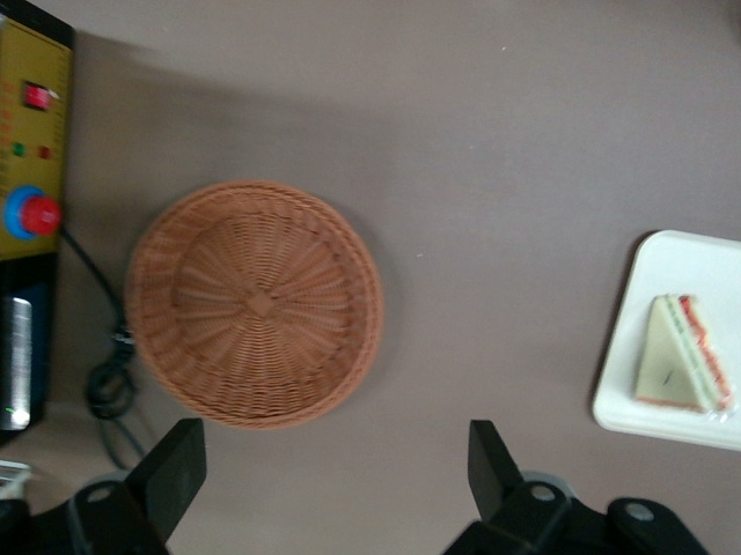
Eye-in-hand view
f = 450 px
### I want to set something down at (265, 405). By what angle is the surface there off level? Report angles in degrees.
49°

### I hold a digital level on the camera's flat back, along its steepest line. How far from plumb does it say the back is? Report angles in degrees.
80°

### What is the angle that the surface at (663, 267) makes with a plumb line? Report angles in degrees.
89°

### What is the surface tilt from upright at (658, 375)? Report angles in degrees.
77°

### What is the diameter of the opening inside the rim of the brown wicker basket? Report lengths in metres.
0.27 metres

